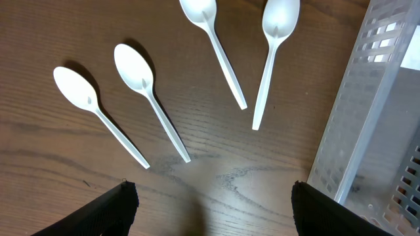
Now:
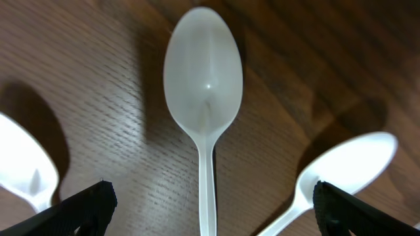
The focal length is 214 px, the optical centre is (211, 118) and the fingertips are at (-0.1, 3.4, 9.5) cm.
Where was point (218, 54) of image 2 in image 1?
out of view
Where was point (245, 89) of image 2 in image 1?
out of view
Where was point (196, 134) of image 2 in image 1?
[201, 23]
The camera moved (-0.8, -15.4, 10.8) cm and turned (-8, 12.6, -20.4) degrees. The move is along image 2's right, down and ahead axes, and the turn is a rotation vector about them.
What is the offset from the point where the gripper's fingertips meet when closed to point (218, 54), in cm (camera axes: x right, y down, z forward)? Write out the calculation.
Match in image 1: out of view, so can't triangulate
Estimated depth ≈ 9.8 cm
Right of the camera = (x − centre x) × depth ÷ focal length = (218 − 211) × 9.8 ÷ 214 = 0.3 cm
Down from the camera = (y − centre y) × depth ÷ focal length = (54 − 118) × 9.8 ÷ 214 = -2.9 cm
Offset = (right, down, depth) − fingertips = (0.3, -2.9, 9.8) − (-0.1, 3.4, 9.5) = (0.4, -6.3, 0.3) cm
Between the fingers? no
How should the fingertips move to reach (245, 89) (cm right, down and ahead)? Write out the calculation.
Match in image 1: out of view, so can't triangulate
Estimated depth ≈ 11.3 cm
Right of the camera = (x − centre x) × depth ÷ focal length = (245 − 211) × 11.3 ÷ 214 = 1.8 cm
Down from the camera = (y − centre y) × depth ÷ focal length = (89 − 118) × 11.3 ÷ 214 = -1.5 cm
Offset = (right, down, depth) − fingertips = (1.8, -1.5, 11.3) − (-0.1, 3.4, 9.5) = (1.9, -4.9, 1.8) cm
Between the fingers? no
